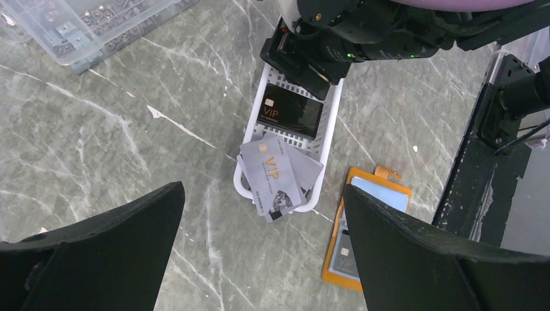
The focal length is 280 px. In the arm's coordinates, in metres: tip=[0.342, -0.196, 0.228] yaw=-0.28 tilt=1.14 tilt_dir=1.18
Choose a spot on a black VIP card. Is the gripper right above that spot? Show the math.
Black VIP card: at (291, 111)
Going straight down, the gripper lands at: (230, 210)
Error right in the picture ≈ 0.076 m
Error up in the picture ≈ 0.133 m
Picture right, in the arm's axes = (cos(yaw), sin(yaw)) = (cos(-0.28), sin(-0.28)) = (0.961, -0.276)
Picture up, in the arm's axes = (-sin(yaw), cos(yaw)) = (0.276, 0.961)
Move = error right × picture right + error up × picture up = 0.076 × (0.961, -0.276) + 0.133 × (0.276, 0.961) = (0.110, 0.107) m
Goal = tip + move = (0.342, -0.196) + (0.110, 0.107) = (0.452, -0.089) m
Distance to move = √(0.110² + 0.107²) = 0.153 m
Lined up (within 0.02 m)? 0.153 ≥ 0.02, so no
